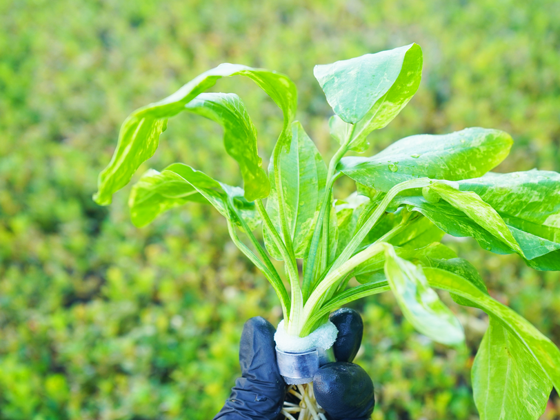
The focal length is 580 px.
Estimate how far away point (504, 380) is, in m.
0.219
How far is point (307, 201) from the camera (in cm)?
23.7
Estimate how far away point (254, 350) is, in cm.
25.8
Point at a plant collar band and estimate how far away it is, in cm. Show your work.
Pixel: (304, 352)
Edges: (278, 368), (337, 332)
Apparent size = sqrt((337 - 278)^2 + (368 - 332)^2) = 69 px
Real size: about 2.8 cm
Depth = focal length * real size / apparent size = 580 * 2.8 / 69 = 23.5 cm
